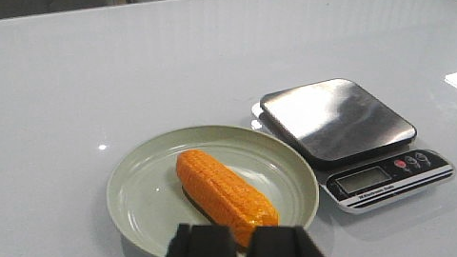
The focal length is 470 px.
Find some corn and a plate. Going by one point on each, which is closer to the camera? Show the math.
Corn: pixel (234, 204), depth ≈ 39.6 cm
Plate: pixel (148, 203), depth ≈ 44.1 cm
Compare the depths: 39.6 < 44.1
Closer to the camera: corn
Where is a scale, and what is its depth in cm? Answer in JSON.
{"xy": [354, 142], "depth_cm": 49.1}
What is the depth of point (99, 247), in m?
0.408
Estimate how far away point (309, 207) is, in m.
0.427
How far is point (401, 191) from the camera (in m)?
0.454
